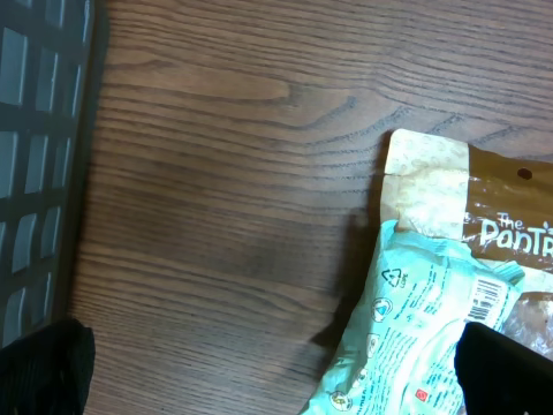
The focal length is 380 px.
The axial distance from the jaws to the pale green packet seen at <432, 292> is 7.4 cm.
Relative to my fingers, the pale green packet seen at <432, 292> is on my right.
The straight-line distance between the gripper tips and the brown Pantree pouch seen at <537, 213> is 17.8 cm.
